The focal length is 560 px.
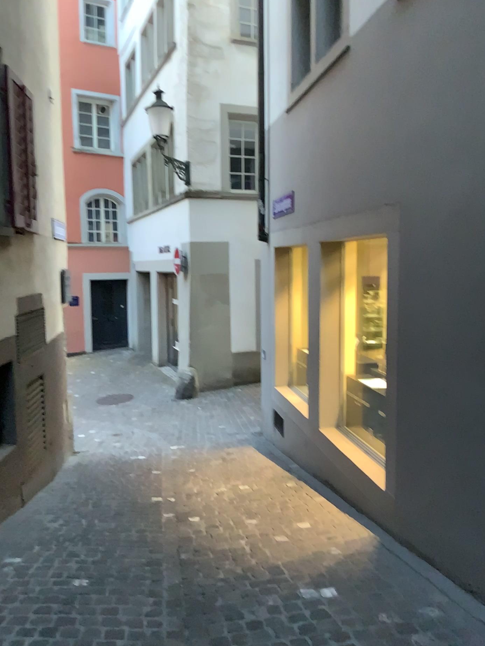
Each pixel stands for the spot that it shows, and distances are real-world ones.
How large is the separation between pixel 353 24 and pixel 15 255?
3.02 meters

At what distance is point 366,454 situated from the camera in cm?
437

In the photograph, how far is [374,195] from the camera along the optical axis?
3.79 metres

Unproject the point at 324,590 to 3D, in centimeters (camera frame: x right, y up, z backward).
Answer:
(43, -140, -295)

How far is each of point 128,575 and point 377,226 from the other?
2743 millimetres

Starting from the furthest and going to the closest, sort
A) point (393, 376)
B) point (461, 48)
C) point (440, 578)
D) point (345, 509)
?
1. point (345, 509)
2. point (393, 376)
3. point (440, 578)
4. point (461, 48)

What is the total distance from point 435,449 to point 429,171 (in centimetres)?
152

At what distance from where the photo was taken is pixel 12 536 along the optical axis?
3.77 m

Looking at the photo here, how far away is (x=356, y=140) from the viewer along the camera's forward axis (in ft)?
13.3

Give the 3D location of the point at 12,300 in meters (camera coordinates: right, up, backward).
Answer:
(-1.76, 0.18, -4.26)

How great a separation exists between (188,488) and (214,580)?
1747mm

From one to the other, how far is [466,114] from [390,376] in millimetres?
1605

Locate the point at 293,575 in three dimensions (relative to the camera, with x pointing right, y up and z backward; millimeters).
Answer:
(287, -1421, -3169)

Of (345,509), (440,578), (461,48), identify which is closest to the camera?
(461,48)

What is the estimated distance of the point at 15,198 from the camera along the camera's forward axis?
4.39 meters

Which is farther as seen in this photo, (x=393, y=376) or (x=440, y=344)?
(x=393, y=376)

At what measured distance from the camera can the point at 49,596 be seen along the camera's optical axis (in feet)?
9.54

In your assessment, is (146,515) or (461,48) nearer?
(461,48)

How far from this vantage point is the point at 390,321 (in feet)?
11.5

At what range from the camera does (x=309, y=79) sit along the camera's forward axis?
4847 mm

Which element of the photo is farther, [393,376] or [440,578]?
[393,376]

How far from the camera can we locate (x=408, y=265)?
3341 millimetres

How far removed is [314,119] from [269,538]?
11.3 feet
